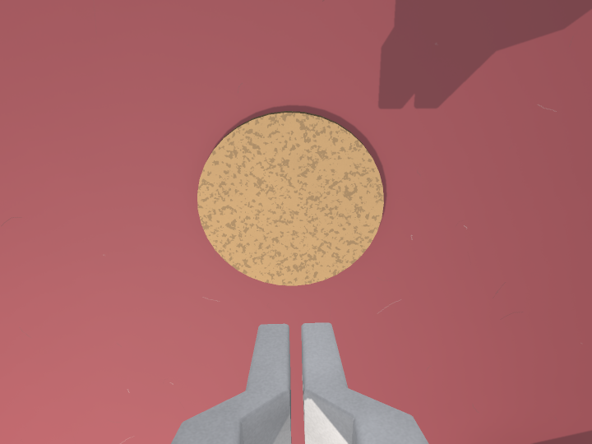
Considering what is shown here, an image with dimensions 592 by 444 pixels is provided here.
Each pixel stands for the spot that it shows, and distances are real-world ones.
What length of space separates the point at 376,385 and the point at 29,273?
21.5 centimetres

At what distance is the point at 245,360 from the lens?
0.284m

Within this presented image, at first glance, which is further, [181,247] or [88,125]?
[181,247]

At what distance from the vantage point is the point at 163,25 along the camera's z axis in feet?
0.678

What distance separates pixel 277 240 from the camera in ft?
0.808

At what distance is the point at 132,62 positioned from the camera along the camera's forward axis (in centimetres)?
21.3

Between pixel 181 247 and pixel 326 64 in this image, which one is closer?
pixel 326 64

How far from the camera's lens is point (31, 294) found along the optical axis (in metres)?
0.265

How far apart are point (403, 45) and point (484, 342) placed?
0.586 ft

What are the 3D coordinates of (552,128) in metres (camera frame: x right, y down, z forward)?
(0.125, -0.045, 0.226)

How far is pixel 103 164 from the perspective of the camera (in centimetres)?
23.3

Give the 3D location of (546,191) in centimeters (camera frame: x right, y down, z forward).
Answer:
(12.9, -1.6, 23.9)

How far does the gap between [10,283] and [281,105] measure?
0.598ft

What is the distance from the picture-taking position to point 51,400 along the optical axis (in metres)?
0.297

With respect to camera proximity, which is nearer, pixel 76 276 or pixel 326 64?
pixel 326 64

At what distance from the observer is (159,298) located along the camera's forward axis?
26.6 cm

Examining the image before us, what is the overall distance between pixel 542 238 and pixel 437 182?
0.069 m
